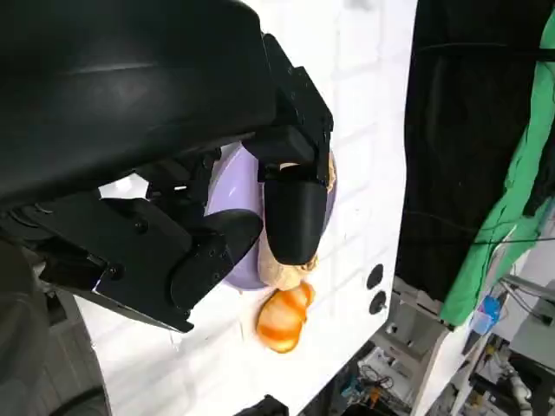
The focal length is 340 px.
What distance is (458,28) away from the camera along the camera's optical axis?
78.8cm

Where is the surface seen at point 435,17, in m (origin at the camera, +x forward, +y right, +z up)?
(0.814, 0.370, 0.464)

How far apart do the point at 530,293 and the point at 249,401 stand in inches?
53.78

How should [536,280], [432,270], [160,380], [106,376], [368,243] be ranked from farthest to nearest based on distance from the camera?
1. [536,280]
2. [432,270]
3. [368,243]
4. [160,380]
5. [106,376]

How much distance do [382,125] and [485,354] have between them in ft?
9.184

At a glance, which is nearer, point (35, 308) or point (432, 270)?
point (35, 308)

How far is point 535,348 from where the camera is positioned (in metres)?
1.188

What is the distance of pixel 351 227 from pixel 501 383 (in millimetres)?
2243

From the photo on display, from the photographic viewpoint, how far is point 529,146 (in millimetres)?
804

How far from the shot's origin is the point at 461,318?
39.90 inches

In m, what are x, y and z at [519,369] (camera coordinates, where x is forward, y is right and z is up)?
(2.236, 1.570, -1.069)

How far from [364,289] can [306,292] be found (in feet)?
0.778

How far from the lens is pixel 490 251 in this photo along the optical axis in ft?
3.049

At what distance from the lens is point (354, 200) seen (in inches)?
21.26

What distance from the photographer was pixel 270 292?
0.466 meters

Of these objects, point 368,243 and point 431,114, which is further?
point 431,114

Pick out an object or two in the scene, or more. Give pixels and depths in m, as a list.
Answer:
- towel [286, 273]: 0.386 m
- plate [226, 195]: 0.357 m

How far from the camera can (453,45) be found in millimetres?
801
